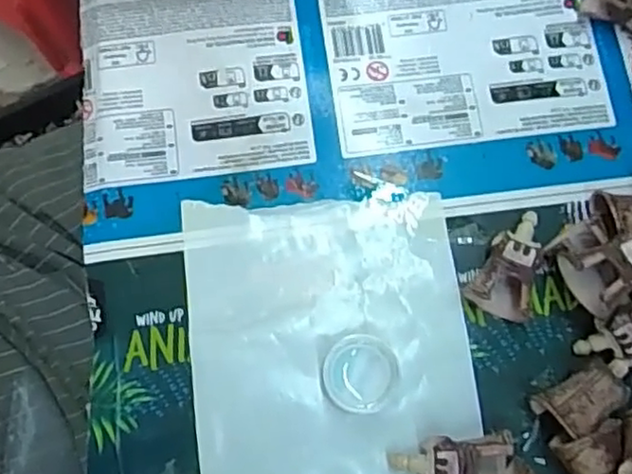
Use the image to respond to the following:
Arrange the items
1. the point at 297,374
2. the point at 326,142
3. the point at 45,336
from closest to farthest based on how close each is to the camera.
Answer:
the point at 297,374
the point at 326,142
the point at 45,336

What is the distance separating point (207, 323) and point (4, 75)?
101.4 centimetres

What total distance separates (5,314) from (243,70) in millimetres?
185

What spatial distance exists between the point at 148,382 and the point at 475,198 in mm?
171

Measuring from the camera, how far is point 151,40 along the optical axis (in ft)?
1.099

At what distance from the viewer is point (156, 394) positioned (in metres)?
0.292

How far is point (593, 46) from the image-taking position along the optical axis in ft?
1.095

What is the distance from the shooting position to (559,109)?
0.326 meters

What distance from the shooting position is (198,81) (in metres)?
0.330

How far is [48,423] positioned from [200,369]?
110 millimetres

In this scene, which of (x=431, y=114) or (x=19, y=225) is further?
(x=19, y=225)

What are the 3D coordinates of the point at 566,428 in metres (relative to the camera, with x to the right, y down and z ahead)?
(0.102, 0.078, 0.273)

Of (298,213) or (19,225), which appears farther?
(19,225)

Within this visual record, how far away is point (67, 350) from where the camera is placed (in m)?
0.374

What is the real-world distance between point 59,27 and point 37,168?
2.108 ft

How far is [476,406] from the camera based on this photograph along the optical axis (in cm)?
29.0

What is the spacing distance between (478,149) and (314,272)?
0.325ft

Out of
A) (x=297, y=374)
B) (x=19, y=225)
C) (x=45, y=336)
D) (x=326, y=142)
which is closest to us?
(x=297, y=374)

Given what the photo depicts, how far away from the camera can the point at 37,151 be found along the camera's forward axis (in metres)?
0.447

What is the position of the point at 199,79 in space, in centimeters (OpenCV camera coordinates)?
(-5.7, -7.8, 33.0)

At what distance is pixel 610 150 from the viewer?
322 mm

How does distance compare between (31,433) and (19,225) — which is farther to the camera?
(19,225)

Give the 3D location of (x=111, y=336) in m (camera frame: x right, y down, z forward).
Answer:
(-0.091, 0.044, 0.300)
